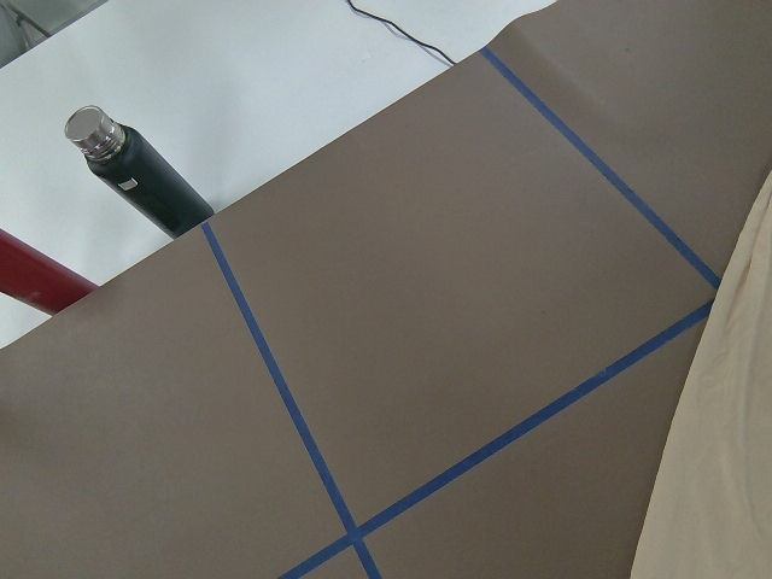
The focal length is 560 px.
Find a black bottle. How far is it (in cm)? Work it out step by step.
Pixel: (118, 156)
Endpoints: (116, 191), (156, 150)
Apparent span = sqrt((156 - 116)^2 + (191 - 150)^2) = 57 px
Physical span: about 6.6 cm
Depth = focal length * physical span / apparent span = 560 * 6.6 / 57 = 64.8 cm
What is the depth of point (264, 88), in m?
0.89
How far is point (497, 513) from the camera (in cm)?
48.2
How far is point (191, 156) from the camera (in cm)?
86.6
